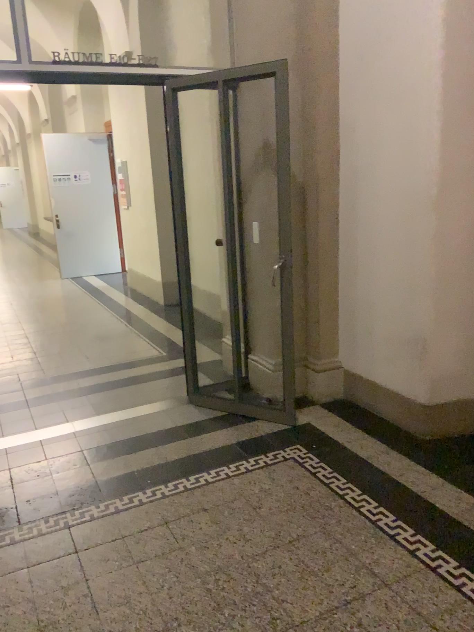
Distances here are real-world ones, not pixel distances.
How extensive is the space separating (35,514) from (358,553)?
4.93 ft

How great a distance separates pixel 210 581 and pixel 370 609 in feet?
2.00

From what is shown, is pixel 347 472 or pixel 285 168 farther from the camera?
pixel 285 168

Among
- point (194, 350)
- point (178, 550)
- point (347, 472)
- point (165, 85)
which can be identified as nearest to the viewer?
point (178, 550)

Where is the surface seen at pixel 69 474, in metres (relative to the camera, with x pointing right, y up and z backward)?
(-0.90, -0.85, -2.97)

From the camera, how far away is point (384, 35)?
9.90ft

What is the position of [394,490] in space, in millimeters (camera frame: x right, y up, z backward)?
(767, -850, -2690)

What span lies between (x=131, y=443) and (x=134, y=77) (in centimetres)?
222

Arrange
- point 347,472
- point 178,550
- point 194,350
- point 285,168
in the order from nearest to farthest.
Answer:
point 178,550, point 347,472, point 285,168, point 194,350

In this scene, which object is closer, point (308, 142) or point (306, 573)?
point (306, 573)

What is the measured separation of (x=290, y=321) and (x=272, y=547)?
1362mm

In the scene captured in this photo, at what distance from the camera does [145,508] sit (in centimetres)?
265

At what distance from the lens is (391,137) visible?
121 inches

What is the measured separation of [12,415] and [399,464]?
2538mm

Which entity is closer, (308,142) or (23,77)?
(23,77)

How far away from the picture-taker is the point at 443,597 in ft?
6.60

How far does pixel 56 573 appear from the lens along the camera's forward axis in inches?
87.7

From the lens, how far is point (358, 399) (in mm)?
3712

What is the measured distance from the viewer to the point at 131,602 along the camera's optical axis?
2.06 metres

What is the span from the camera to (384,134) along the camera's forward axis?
313 cm

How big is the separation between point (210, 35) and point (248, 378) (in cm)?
281

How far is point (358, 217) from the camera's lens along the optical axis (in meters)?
3.45

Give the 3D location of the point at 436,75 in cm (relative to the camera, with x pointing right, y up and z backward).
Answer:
(100, 121, -276)
